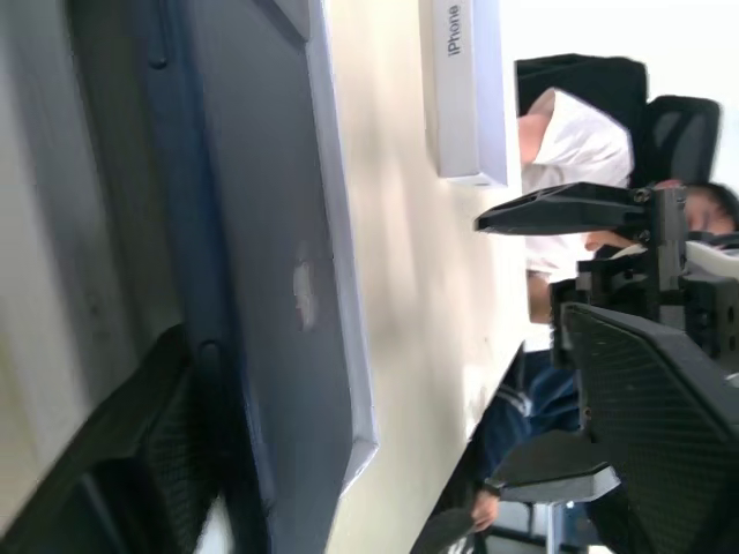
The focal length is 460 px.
For this image, determine the depth of point [171, 379]. Give it in cm.
6.2
Under 50 centimetres from the camera, the person near [572, 137]?
no
For point [372, 234] and point [184, 94], which is farther from the camera?
point [372, 234]
Is point [96, 182] nearer than 20 centimetres to the camera or not?
yes
Which lies at a shorter distance from the camera: point [415, 290] or point [37, 418]?
point [37, 418]
